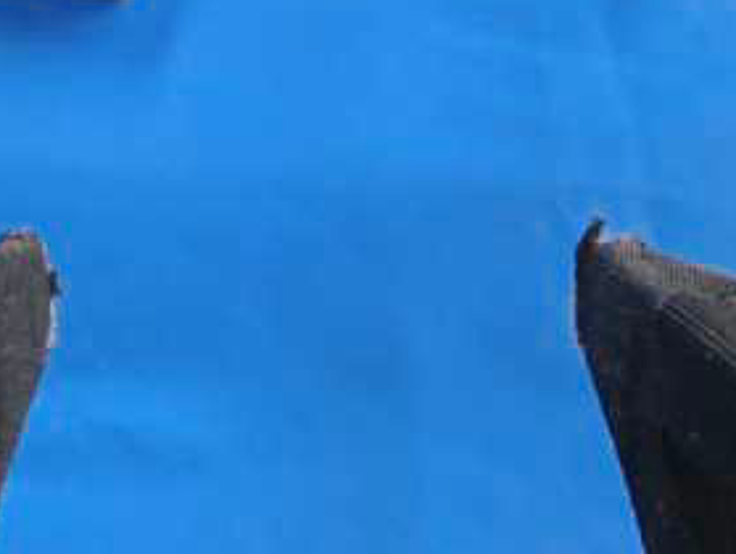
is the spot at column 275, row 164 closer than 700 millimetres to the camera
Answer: Yes
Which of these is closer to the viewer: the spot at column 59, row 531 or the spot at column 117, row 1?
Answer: spot at column 59, row 531
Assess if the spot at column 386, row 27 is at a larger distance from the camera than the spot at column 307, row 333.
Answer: Yes
